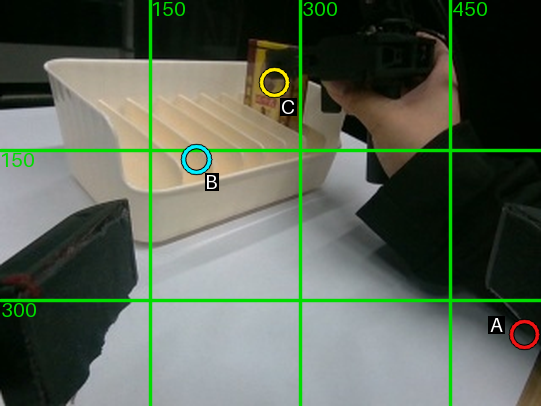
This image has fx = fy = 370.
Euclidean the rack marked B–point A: 26.7 cm.
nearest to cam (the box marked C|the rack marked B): The rack.
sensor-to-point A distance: 25.8 cm.
